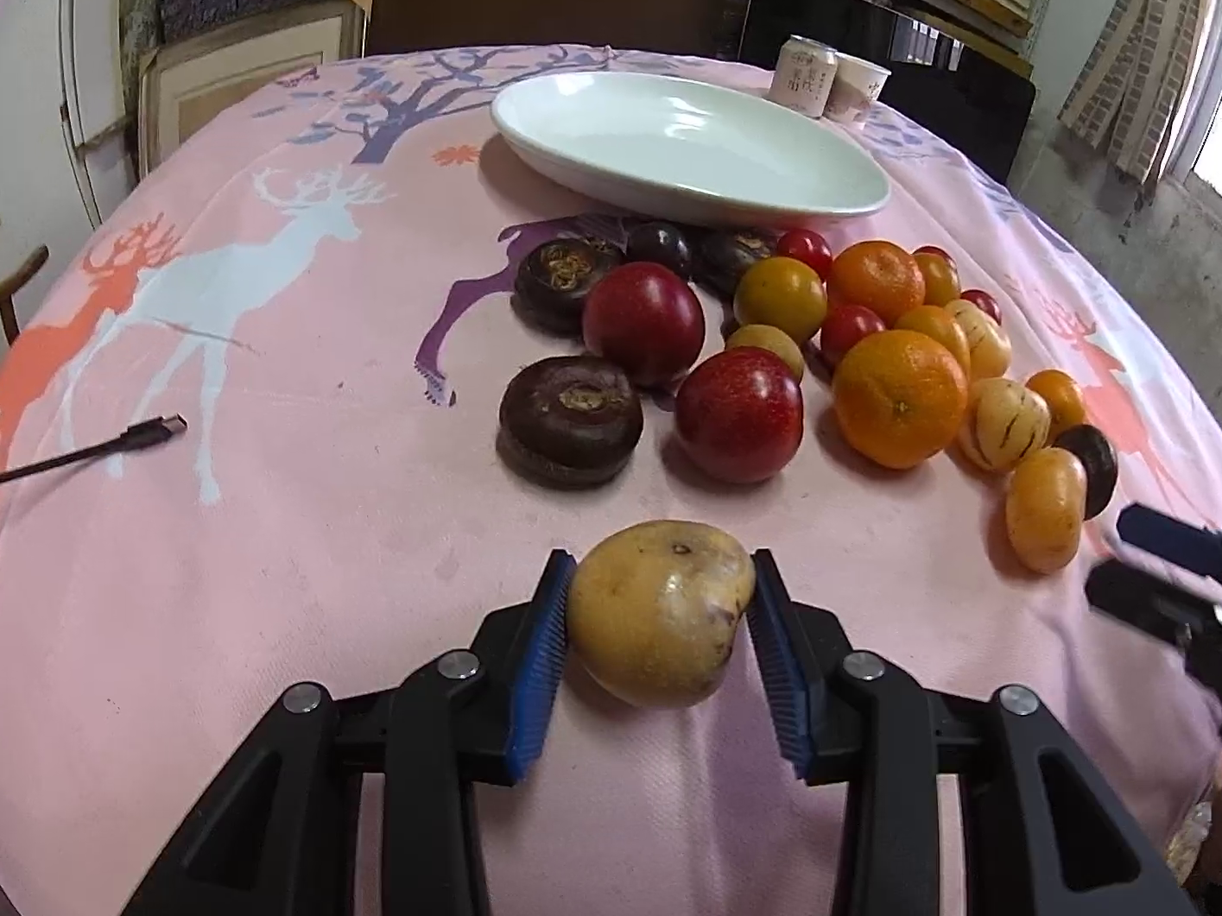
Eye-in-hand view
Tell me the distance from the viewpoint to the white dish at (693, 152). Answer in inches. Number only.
13.1
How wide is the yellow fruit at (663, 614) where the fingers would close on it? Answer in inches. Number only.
1.3
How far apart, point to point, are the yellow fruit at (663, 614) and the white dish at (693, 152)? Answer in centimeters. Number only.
33.2
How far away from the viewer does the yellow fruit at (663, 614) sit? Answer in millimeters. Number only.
92
